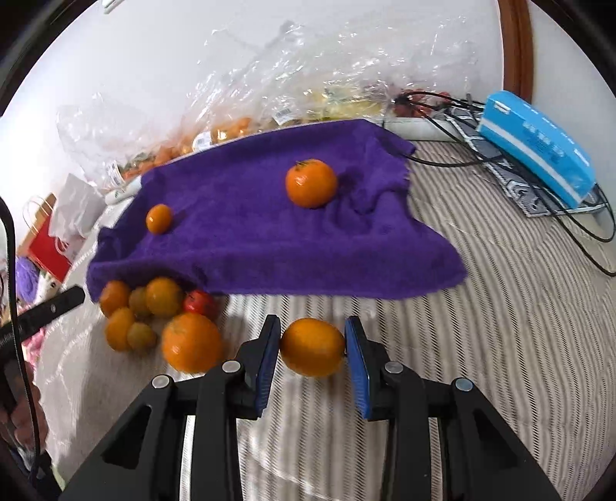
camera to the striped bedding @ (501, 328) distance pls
11.5 cm

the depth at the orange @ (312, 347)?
9.9 cm

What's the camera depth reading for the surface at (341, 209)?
19.3 cm

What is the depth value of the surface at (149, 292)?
16.0 cm

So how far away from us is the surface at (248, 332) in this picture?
15.3 cm

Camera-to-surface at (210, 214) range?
24.2 cm

